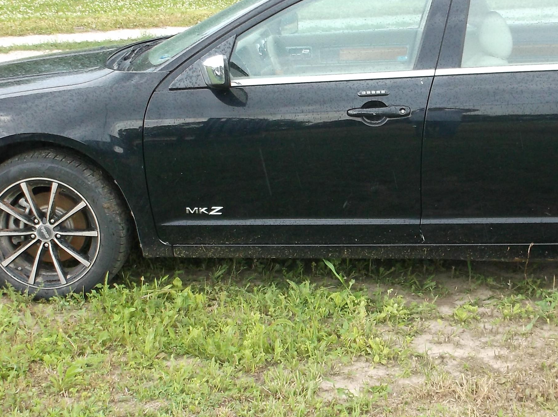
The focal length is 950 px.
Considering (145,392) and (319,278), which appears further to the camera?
(319,278)

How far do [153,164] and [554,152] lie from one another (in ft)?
6.08

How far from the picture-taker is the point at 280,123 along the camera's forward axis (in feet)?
14.4

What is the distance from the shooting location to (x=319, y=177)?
174 inches

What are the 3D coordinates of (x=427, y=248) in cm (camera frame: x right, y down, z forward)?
(70, 19, 449)

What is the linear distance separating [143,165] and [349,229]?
3.30 feet

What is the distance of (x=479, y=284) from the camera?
4.83m

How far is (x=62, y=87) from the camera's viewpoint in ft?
15.3

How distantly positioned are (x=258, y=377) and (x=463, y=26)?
6.07 ft

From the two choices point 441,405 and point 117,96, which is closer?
point 441,405

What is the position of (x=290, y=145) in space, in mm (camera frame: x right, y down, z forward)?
(57, -292, 4402)

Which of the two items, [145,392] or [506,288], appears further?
[506,288]

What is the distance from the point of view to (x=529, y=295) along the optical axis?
4.67 meters

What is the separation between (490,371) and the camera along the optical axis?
3.92m

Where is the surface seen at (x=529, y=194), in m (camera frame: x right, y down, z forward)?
(1.16, -0.06, 4.33)

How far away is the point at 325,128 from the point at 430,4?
784 mm

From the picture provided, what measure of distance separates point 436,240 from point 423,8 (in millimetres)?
1103

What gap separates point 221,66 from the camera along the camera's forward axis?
4.36 meters

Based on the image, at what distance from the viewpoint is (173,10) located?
17.1m

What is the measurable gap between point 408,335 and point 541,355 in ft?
1.99

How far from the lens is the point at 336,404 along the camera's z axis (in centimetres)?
370
